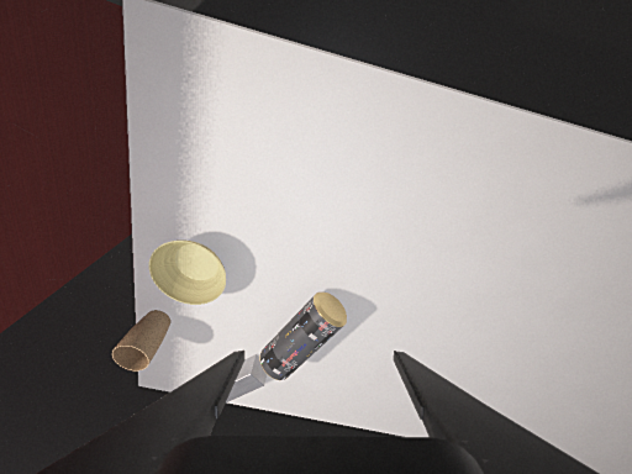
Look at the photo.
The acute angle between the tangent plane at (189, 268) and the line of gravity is 89 deg.
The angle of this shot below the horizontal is 63 deg.
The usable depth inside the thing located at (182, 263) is 2.6 cm.
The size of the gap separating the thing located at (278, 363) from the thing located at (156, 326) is 13.3 cm.
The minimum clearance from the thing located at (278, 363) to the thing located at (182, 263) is 9.5 cm.
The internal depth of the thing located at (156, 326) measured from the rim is 6.6 cm.
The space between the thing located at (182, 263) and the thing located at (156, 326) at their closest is 6.1 cm.
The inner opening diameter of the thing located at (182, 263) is 8.8 cm.
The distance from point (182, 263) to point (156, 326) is 9.9 cm.
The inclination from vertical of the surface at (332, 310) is 1 deg.
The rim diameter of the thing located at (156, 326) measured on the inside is 4.3 cm.
